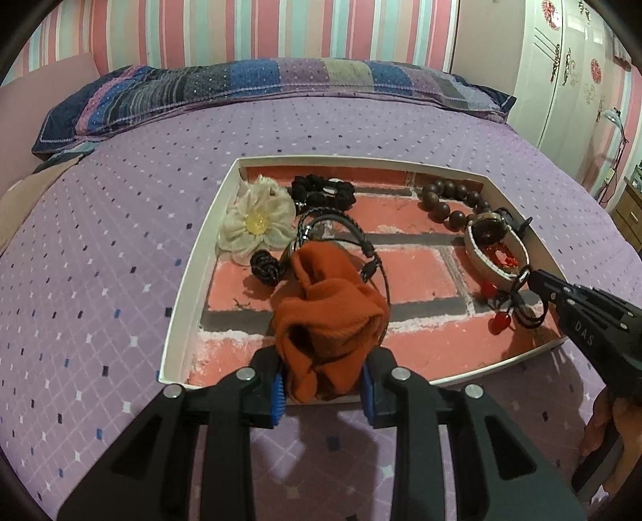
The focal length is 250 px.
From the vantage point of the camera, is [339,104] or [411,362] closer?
[411,362]

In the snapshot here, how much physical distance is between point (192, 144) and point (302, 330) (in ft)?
1.497

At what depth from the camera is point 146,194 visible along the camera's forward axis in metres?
0.268

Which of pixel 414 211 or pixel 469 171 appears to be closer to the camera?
pixel 414 211

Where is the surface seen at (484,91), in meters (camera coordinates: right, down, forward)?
(0.873, -0.917, 0.863)

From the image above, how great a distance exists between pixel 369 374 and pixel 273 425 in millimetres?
39

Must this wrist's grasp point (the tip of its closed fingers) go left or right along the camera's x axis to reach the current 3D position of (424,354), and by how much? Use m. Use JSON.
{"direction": "right", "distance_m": 0.068}

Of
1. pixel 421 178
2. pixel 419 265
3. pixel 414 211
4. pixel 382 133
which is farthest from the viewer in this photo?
pixel 382 133

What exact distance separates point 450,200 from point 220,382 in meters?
0.306

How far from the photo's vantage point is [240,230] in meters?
0.188

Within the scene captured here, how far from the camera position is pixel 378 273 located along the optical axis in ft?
0.626

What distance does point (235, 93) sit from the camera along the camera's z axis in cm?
61.3

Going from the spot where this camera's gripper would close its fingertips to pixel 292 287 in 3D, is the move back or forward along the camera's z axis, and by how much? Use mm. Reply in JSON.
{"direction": "forward", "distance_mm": 45}

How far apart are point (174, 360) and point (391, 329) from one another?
0.137 m

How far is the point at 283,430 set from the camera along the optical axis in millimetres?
113

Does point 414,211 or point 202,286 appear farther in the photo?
point 414,211

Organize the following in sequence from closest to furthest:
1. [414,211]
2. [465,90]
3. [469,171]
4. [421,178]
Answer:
1. [414,211]
2. [421,178]
3. [469,171]
4. [465,90]

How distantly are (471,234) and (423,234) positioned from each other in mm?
48

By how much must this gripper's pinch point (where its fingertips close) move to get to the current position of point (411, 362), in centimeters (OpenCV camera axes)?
(5.8, 2.9, 1.2)

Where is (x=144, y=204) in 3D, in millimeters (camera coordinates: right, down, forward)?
(-225, -75, 251)

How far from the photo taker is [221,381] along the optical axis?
0.072 m

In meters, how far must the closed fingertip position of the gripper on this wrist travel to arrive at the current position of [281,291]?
0.054

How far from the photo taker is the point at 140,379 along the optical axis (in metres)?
0.119

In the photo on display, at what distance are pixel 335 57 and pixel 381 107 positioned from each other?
2.697 ft

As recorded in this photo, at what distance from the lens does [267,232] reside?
0.193 m

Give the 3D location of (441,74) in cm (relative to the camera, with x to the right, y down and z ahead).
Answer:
(64.5, -101.1, 92.0)

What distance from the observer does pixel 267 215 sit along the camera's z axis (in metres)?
0.197
